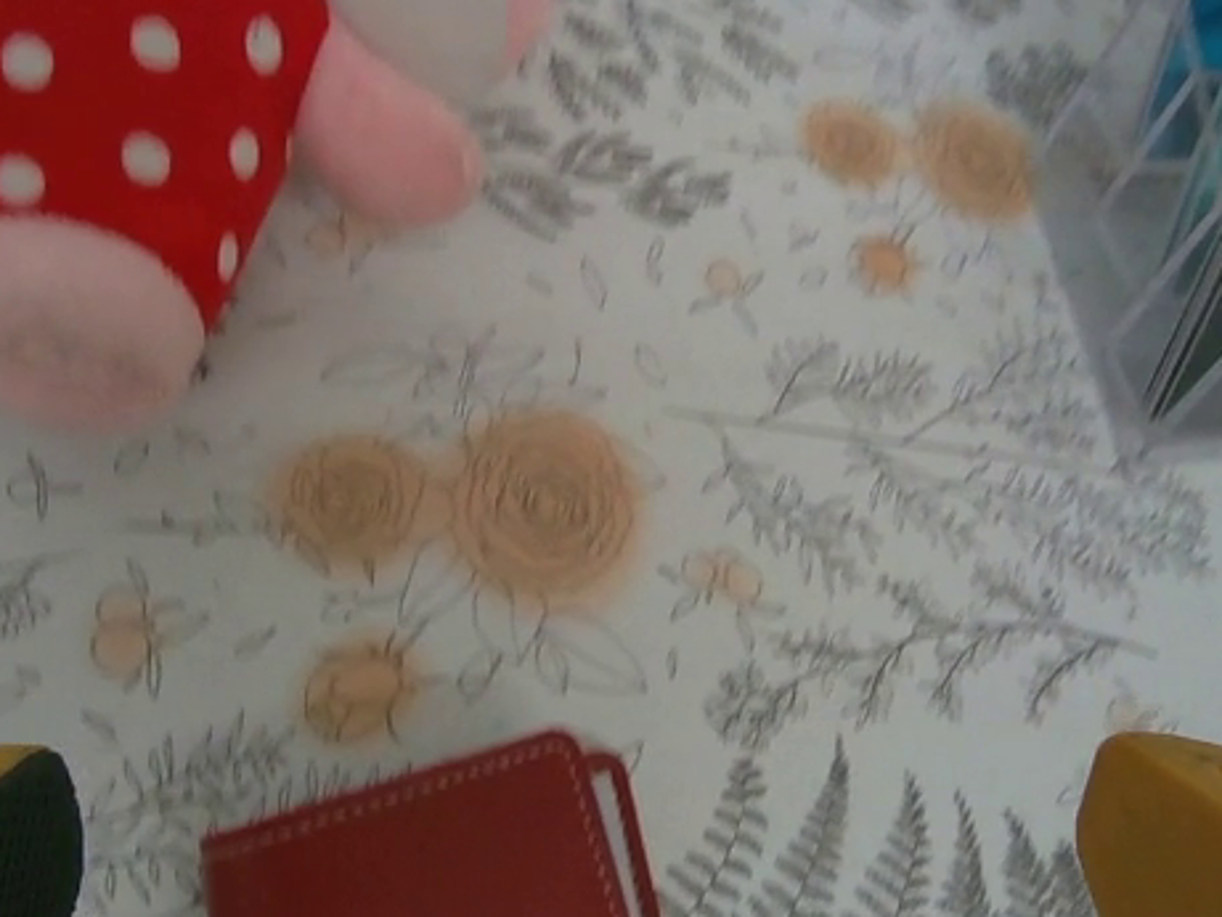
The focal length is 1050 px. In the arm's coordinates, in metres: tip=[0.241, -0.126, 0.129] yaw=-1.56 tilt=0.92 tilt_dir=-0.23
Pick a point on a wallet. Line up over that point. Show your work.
Wallet: at (462, 899)
Where the gripper would land: (411, 840)
Error right in the picture ≈ 0.010 m
Error up in the picture ≈ -0.010 m
Picture right, in the arm's axes = (cos(yaw), sin(yaw)) = (cos(-1.56), sin(-1.56)) = (0.011, -1.000)
Picture up, in the arm's axes = (-sin(yaw), cos(yaw)) = (1.000, 0.011)
Move = error right * picture right + error up * picture up = 0.010 * (0.011, -1.000) + (-0.010) * (1.000, 0.011) = (-0.010, -0.010) m
Goal = tip + move = (0.241, -0.126) + (-0.010, -0.010) = (0.231, -0.136) m
Length of the move = sqrt((-0.010)^2 + (-0.010)^2) = 0.014 m
Already lined up (within 0.02 m)? 0.014 < 0.02, so yes
